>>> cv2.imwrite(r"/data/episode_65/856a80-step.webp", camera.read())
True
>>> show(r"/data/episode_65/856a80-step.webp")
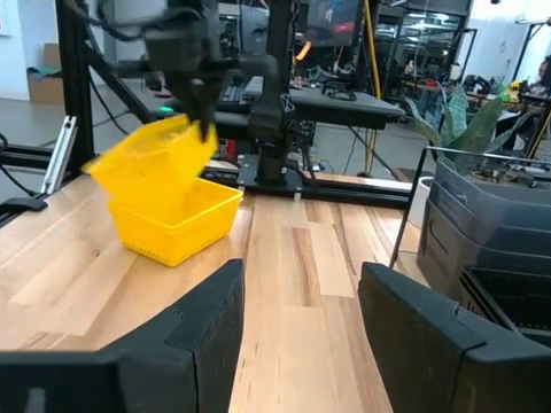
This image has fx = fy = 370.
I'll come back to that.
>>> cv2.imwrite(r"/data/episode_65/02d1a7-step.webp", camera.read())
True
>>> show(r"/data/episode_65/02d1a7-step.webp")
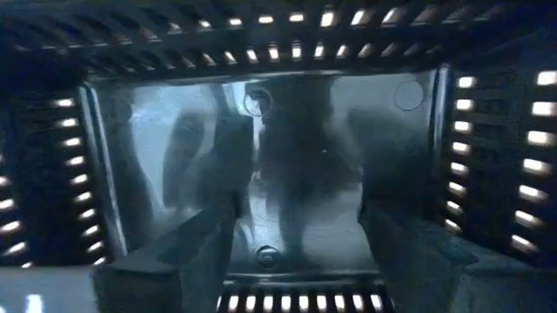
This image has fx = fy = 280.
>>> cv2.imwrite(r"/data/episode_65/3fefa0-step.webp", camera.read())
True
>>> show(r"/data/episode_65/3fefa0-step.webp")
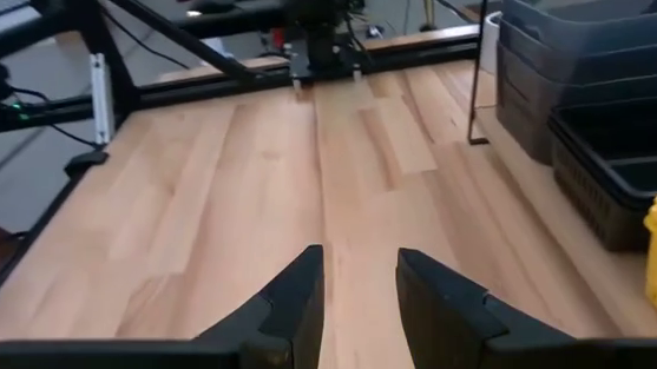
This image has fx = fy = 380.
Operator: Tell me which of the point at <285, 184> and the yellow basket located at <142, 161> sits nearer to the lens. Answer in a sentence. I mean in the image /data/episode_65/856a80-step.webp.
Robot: For the point at <285, 184> versus the yellow basket located at <142, 161>, closer to the camera is the yellow basket located at <142, 161>.
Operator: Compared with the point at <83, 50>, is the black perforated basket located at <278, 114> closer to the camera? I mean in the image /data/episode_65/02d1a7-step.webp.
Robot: No
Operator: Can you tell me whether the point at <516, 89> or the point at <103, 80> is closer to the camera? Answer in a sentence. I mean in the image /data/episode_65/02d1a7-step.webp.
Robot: Of the point at <516, 89> and the point at <103, 80>, nearest the camera position is the point at <516, 89>.
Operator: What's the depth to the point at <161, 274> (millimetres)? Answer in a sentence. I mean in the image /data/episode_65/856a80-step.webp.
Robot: The camera sees the point at <161, 274> at a depth of 439 millimeters.
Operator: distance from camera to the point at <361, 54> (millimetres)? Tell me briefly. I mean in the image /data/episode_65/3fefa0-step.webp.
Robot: The point at <361, 54> is at a depth of 687 millimeters.
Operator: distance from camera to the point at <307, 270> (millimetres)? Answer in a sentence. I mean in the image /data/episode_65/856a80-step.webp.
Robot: The point at <307, 270> appears at a camera distance of 484 millimeters.
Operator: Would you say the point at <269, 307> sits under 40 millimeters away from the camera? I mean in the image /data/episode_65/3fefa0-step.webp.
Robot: No
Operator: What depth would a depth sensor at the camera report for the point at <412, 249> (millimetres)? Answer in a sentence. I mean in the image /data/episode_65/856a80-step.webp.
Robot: Measured from the camera, the point at <412, 249> is 500 millimeters away.
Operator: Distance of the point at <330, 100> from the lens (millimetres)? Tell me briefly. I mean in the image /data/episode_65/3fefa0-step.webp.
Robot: The point at <330, 100> is at a depth of 611 millimeters.
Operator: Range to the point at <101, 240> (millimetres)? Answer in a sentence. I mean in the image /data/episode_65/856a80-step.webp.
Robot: The camera is separated from the point at <101, 240> by 492 millimeters.
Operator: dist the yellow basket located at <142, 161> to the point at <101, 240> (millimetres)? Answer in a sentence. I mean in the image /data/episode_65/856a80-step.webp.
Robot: The vector from the yellow basket located at <142, 161> to the point at <101, 240> has a length of 151 millimeters.
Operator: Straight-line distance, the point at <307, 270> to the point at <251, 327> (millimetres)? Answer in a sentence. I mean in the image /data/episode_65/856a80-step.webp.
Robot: Measured point to point, the point at <307, 270> and the point at <251, 327> are 132 millimeters apart.
